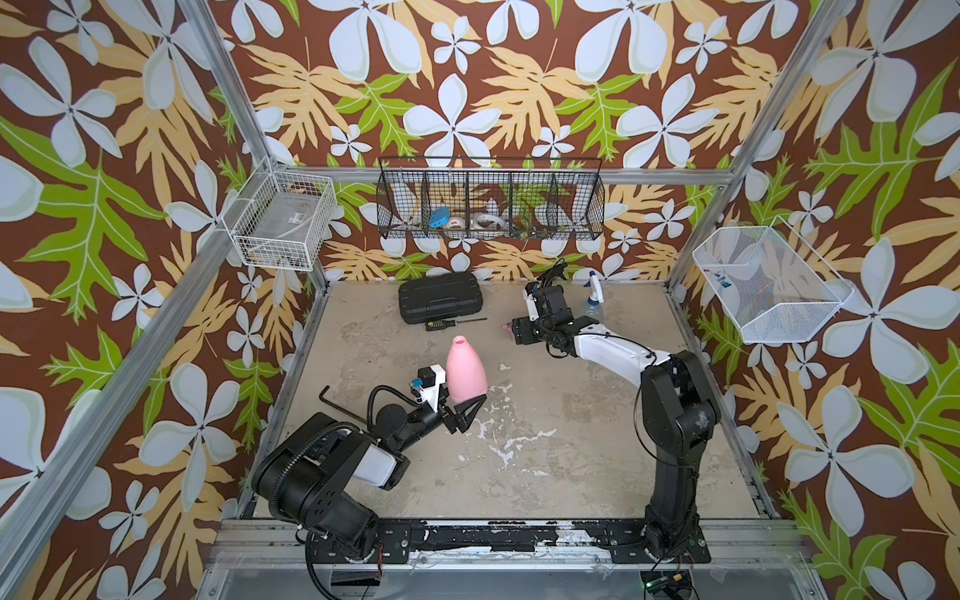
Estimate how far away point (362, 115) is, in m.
0.85
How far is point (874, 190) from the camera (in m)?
0.62
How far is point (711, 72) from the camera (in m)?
0.79
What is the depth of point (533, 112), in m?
0.85
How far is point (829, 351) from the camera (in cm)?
69.8
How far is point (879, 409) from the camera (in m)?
0.61
